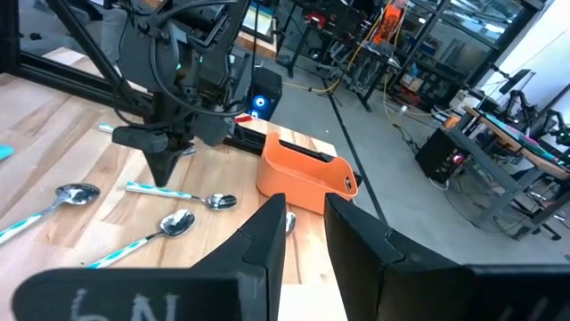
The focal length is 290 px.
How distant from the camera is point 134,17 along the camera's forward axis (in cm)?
30.1

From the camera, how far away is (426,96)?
5441 mm

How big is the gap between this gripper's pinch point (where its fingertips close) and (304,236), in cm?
44.4

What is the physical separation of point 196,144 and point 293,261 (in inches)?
12.57

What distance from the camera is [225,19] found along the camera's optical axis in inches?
14.22

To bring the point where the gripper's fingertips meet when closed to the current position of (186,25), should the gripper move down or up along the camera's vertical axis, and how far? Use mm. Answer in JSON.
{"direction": "up", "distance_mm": 182}

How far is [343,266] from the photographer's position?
86 mm

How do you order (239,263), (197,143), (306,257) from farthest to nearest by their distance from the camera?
(197,143), (306,257), (239,263)

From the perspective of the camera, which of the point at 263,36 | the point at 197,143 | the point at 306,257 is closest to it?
the point at 306,257

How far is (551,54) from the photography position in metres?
3.650

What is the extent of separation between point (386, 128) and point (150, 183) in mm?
4119

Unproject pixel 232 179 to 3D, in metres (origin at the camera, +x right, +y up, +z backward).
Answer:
(-0.102, -0.044, -0.575)

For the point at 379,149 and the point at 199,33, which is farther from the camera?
the point at 379,149

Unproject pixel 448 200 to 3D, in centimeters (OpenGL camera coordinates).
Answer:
(177.5, -45.7, -309.3)

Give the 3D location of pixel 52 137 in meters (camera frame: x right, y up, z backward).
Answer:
(-0.377, 0.032, -0.468)

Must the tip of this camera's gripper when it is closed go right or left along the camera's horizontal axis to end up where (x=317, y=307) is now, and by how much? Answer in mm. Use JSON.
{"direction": "right", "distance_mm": 33}

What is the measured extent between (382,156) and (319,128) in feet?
2.666

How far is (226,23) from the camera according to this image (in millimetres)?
361

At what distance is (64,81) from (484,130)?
13.830 feet

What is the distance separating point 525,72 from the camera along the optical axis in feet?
11.483

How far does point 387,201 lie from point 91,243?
2467 mm

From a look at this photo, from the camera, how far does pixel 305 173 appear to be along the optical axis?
2.249 feet

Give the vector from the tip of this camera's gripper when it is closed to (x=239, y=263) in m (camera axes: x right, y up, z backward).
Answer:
(-0.019, -0.003, 0.051)

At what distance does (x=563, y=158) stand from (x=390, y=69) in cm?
291.0

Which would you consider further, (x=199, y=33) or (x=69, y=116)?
(x=69, y=116)

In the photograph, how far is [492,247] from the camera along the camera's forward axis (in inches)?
103.61

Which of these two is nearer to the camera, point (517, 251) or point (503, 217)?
point (517, 251)
